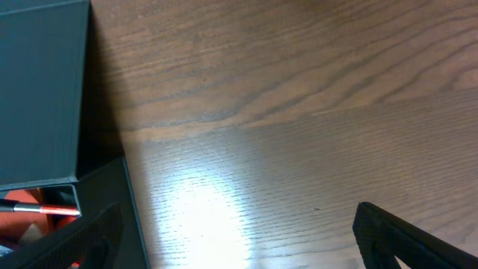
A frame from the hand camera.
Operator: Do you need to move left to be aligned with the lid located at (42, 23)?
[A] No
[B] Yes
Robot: B
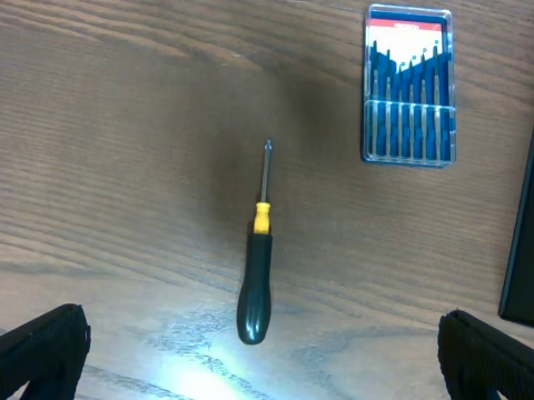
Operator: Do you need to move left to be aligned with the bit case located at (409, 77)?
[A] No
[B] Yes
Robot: A
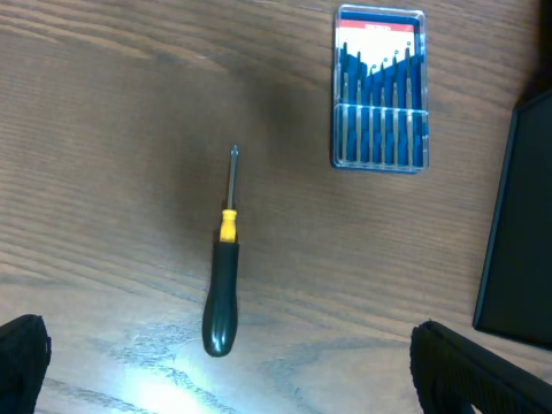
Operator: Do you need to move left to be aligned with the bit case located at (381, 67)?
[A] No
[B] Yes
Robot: A
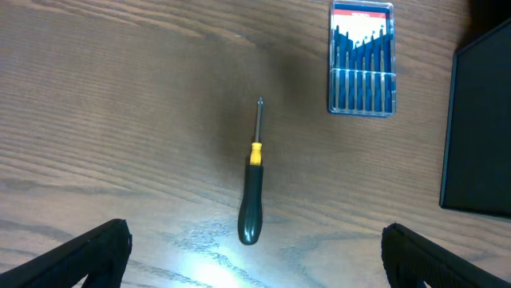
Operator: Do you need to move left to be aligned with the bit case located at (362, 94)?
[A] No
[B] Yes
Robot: A
